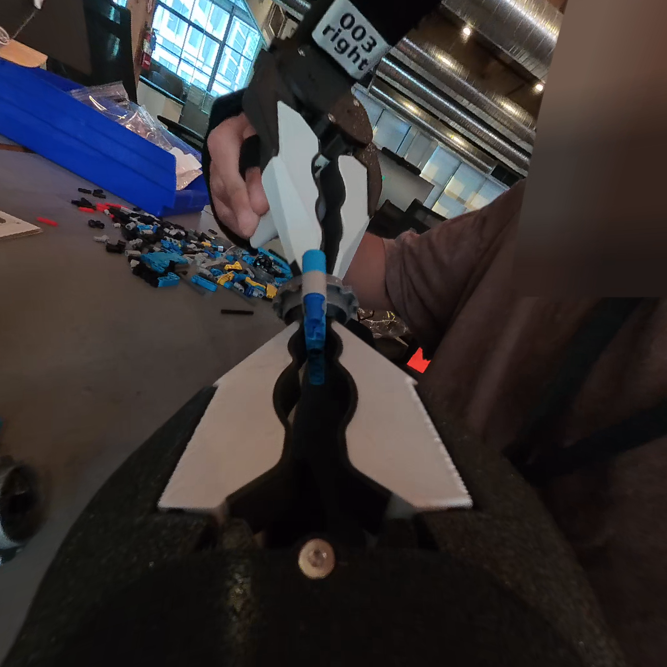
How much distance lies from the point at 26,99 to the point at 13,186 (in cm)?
19.3

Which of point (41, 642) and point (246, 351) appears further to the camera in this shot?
point (246, 351)

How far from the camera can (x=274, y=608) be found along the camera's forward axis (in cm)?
4.3

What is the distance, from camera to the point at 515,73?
14.714ft

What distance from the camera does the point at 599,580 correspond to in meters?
0.204

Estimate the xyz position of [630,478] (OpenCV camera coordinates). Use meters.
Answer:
(0.187, 0.093, 0.206)

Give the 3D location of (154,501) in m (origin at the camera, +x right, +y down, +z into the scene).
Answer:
(-0.036, 0.033, 0.060)

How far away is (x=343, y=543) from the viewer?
179 millimetres

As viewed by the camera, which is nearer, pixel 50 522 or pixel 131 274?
pixel 50 522

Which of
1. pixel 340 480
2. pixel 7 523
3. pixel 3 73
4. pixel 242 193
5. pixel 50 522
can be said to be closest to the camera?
pixel 7 523

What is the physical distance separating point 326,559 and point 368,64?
0.256 metres

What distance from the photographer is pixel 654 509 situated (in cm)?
19.2

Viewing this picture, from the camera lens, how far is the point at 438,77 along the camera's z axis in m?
4.779

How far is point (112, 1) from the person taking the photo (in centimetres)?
136.3

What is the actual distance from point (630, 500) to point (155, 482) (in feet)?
0.892

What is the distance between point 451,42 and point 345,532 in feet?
19.634

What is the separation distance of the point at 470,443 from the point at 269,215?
6.19 inches

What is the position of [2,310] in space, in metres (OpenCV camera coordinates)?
(-0.234, -0.015, 0.218)

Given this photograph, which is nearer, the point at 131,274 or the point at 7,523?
the point at 7,523

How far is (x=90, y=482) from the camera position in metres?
0.156

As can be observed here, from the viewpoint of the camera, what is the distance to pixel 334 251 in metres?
0.162

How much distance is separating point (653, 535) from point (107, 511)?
0.279m

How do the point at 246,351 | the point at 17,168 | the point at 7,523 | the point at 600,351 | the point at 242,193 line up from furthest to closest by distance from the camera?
1. the point at 17,168
2. the point at 246,351
3. the point at 600,351
4. the point at 242,193
5. the point at 7,523
